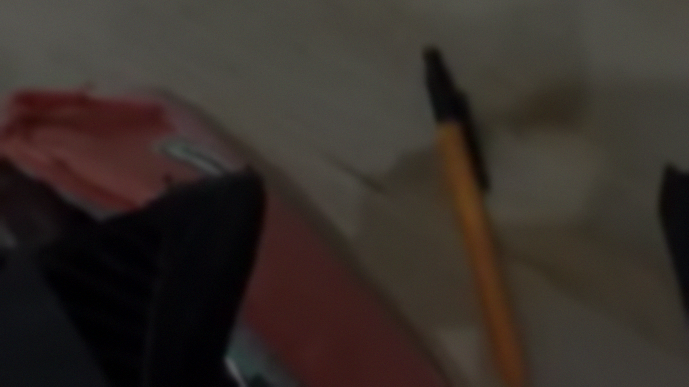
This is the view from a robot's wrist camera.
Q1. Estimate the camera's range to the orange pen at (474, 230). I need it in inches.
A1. 14 in

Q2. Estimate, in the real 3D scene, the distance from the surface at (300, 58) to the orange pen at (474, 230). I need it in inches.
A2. 4 in

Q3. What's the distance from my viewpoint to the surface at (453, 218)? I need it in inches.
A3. 14 in

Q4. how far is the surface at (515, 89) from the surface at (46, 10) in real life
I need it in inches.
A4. 8 in

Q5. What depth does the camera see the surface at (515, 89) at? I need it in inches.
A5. 14 in

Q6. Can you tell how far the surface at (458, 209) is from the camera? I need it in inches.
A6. 14 in

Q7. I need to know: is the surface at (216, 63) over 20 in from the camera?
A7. No

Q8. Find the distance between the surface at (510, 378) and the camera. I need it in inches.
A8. 14 in

